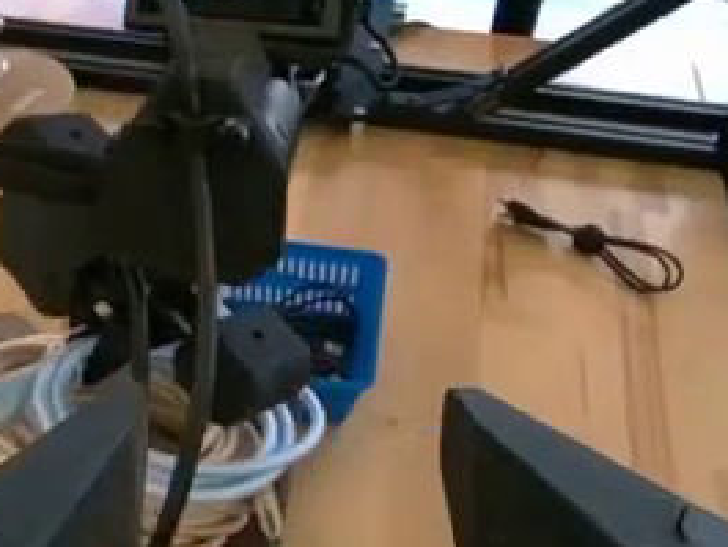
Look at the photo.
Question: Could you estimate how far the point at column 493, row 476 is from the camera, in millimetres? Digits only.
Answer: 93

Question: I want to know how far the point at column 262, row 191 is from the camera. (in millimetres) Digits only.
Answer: 282

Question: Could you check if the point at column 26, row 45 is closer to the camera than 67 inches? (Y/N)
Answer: Y.

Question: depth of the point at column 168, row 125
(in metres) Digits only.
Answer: 0.272

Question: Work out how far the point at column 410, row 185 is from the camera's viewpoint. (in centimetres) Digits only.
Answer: 74.2

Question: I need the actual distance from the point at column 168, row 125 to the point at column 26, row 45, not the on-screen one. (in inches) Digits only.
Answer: 25.1

